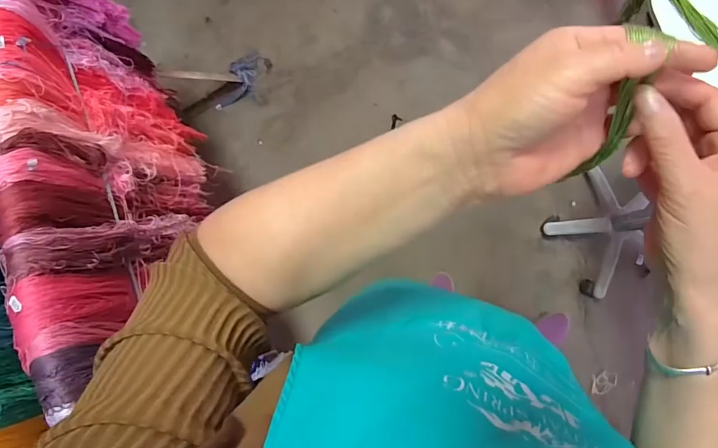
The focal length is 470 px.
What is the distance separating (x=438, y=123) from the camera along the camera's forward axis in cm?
23.3

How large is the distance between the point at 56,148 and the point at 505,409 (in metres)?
0.628

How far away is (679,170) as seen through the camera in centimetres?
19.7

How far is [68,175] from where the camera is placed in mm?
560

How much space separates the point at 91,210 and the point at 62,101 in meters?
0.175

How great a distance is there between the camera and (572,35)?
215 mm

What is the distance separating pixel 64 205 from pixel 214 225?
393 millimetres

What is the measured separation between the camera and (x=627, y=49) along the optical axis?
190 millimetres

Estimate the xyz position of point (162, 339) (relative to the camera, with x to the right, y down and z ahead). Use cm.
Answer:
(-11.7, 6.7, 25.6)

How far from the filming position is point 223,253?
299mm

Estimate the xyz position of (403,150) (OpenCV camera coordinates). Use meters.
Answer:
(0.023, -0.038, 0.243)

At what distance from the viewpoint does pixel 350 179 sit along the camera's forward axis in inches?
10.19

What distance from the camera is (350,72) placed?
1450mm

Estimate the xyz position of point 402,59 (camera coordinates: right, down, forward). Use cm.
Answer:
(12.9, -51.6, 140.6)

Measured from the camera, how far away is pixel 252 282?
0.971 feet
